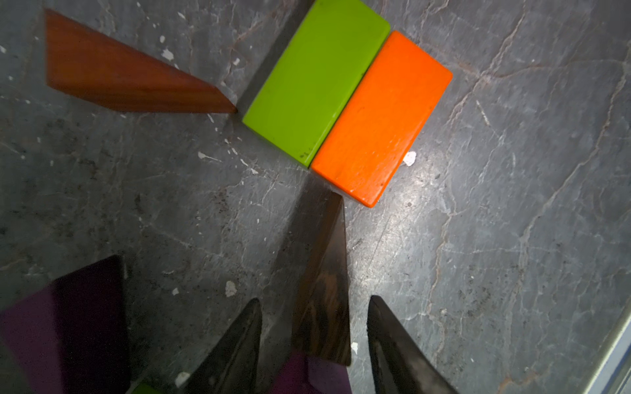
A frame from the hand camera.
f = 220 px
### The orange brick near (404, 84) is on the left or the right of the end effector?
right

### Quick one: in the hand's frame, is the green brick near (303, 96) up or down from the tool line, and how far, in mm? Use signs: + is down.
-80

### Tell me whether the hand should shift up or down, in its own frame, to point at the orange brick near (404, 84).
up

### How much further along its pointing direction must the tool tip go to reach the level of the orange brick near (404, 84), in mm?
28

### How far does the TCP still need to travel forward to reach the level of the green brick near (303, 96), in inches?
0.9

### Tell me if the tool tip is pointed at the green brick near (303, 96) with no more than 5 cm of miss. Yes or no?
no

